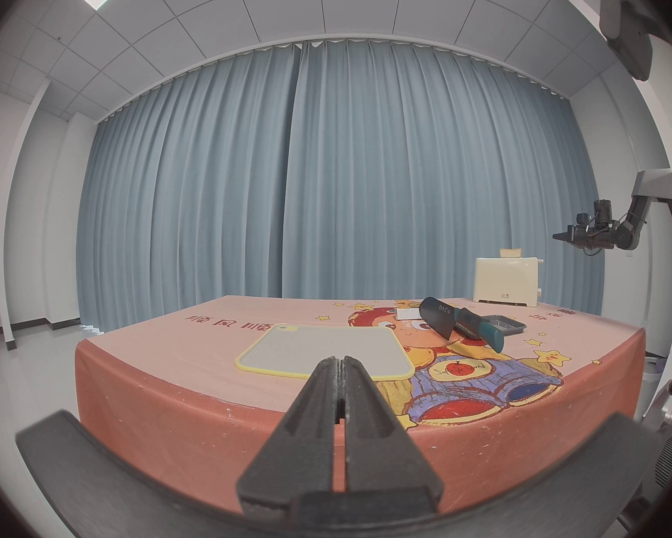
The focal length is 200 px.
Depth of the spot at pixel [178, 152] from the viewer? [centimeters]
125.4cm

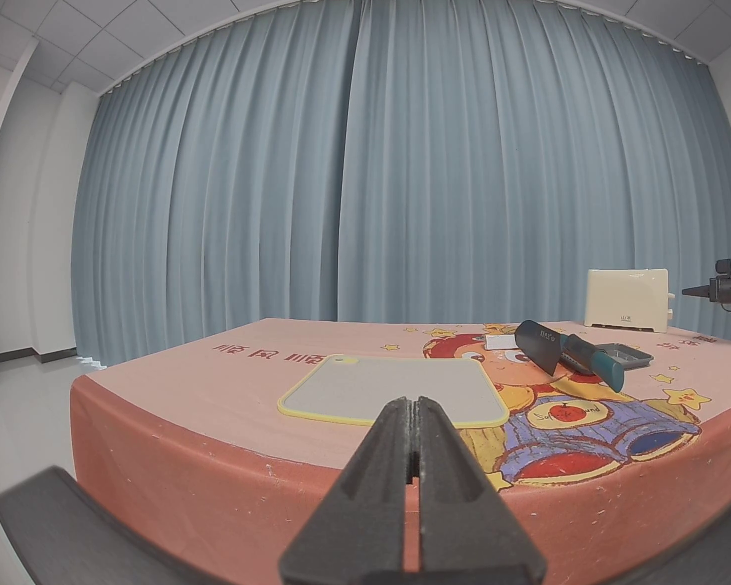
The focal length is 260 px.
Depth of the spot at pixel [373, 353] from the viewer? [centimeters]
47.9cm

